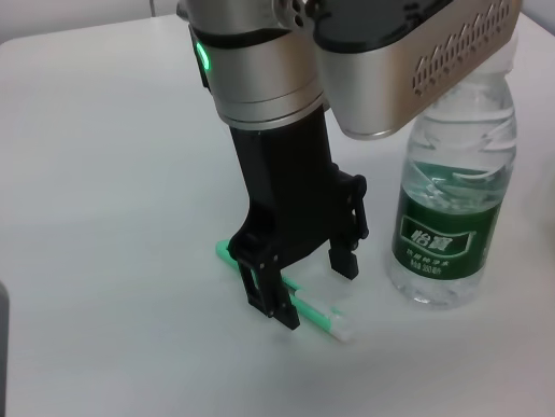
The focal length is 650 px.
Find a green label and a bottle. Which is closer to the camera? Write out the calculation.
Green label: pixel (438, 245), depth: about 39.4 cm
Bottle: pixel (461, 146), depth: about 35.6 cm
Depths: 35.6 < 39.4
Answer: bottle
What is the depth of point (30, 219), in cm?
52.9
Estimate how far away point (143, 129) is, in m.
0.620
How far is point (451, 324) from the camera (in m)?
0.422
